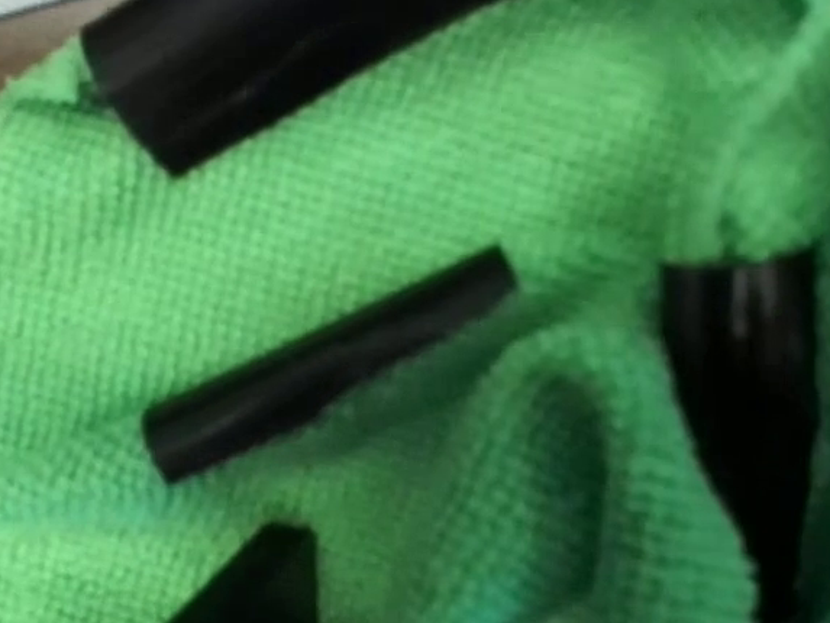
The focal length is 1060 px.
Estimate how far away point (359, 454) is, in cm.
14.7
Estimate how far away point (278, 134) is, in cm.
14.4
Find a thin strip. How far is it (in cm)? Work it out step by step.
Pixel: (328, 361)
Endpoints: (151, 453), (516, 280)
Size in pixels = √((516 - 151)² + (453 - 280)²) = 404 px
Actual size ≈ 5.5 cm
Depth = focal length · actual size / size in pixels = 1060 · 5.5 / 404 = 14.4 cm
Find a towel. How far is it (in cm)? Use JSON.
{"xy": [575, 232], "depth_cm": 13.8}
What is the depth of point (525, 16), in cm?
13.8
